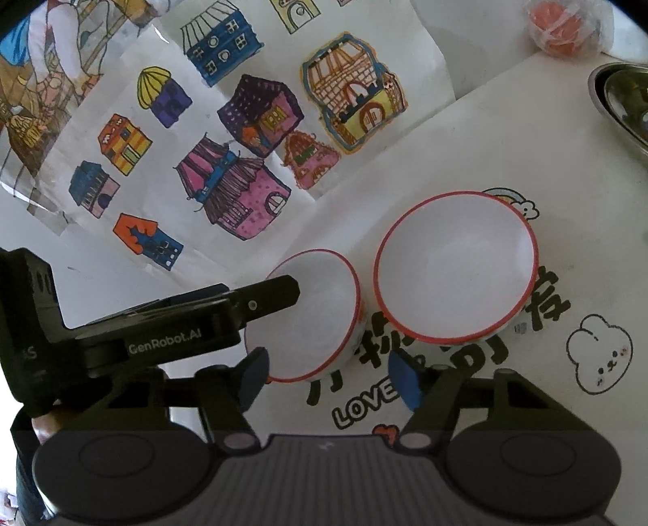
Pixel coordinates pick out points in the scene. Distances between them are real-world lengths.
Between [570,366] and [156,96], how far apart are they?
0.33 meters

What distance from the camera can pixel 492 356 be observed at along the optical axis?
0.14m

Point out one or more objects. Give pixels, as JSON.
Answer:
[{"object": "table cover", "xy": [546, 388]}]

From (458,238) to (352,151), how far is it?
151mm

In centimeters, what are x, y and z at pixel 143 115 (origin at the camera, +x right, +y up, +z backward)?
(-15.0, 13.5, -18.1)

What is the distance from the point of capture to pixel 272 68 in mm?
195

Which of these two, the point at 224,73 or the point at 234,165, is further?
the point at 234,165

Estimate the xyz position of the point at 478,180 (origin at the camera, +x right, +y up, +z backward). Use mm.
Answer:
(112, 76, -196)

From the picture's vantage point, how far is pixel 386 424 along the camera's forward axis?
155 mm

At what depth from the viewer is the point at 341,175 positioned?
279 mm

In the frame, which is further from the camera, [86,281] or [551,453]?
[86,281]

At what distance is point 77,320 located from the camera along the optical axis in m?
0.28

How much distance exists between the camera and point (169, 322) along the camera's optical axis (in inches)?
4.64

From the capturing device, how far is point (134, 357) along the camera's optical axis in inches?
4.31

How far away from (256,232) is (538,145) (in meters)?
0.28

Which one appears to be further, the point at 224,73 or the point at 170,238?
the point at 170,238

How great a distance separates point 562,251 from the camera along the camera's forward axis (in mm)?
138

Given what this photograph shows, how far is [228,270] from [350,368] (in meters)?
0.19
